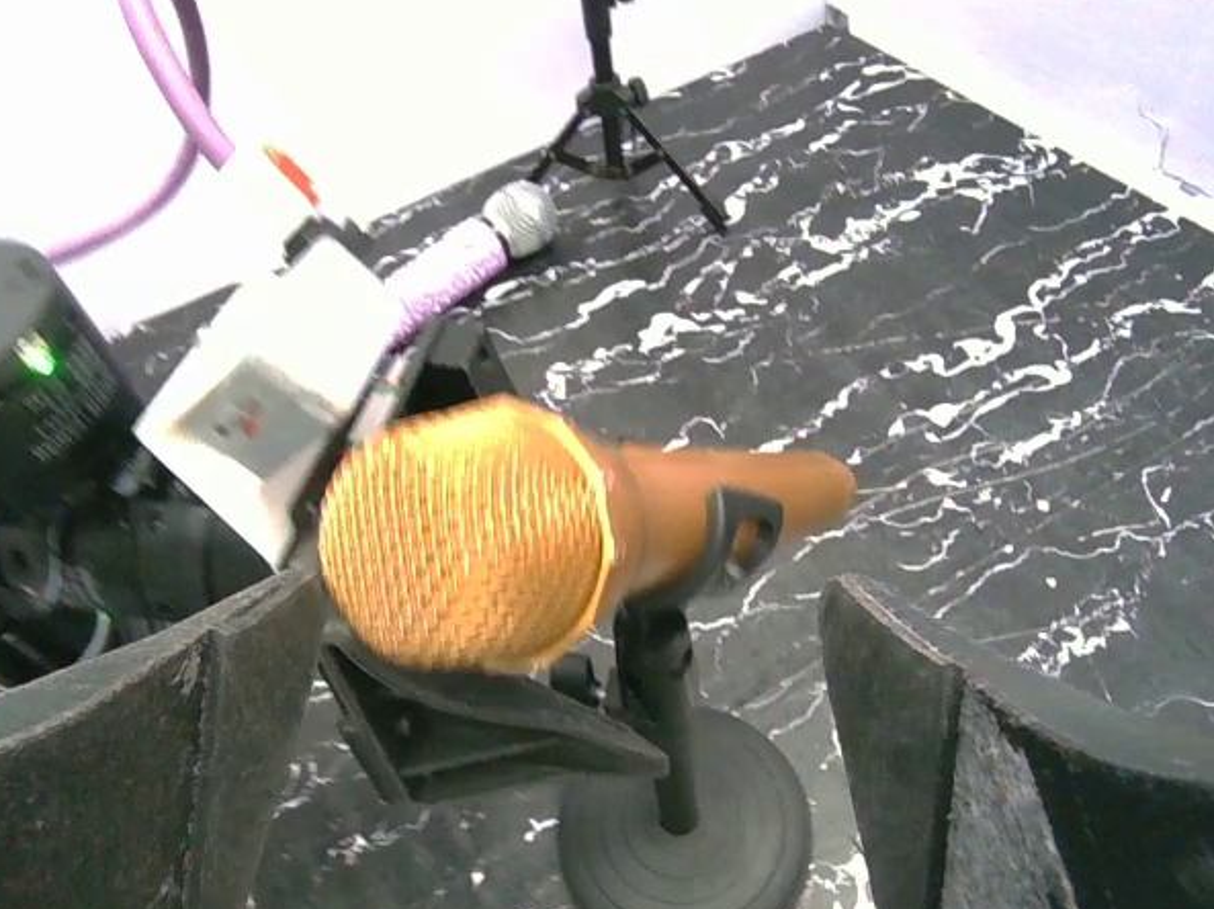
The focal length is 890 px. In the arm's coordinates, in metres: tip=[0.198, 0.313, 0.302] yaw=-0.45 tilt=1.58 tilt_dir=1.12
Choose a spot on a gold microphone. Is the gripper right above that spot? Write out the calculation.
Gold microphone: pixel (506, 523)
Spot straight below the gripper: below the picture
Gap right in the picture ~ -0.007 m
Gap up in the picture ~ 0.003 m
Picture right, in the arm's axes = (cos(yaw), sin(yaw)) = (cos(-0.45), sin(-0.45)) = (0.900, -0.435)
Picture up, in the arm's axes = (-sin(yaw), cos(yaw)) = (0.435, 0.900)
Move = gap right * picture right + gap up * picture up = -0.007 * (0.900, -0.435) + 0.003 * (0.435, 0.900) = (-0.005, 0.006) m
New position = tip + move = (0.198, 0.313) + (-0.005, 0.006) = (0.193, 0.319) m
Distance to move = sqrt((-0.005)**2 + 0.006**2) = 0.008 m
Lined up (within 0.02 m)? 0.008 < 0.02, so yes
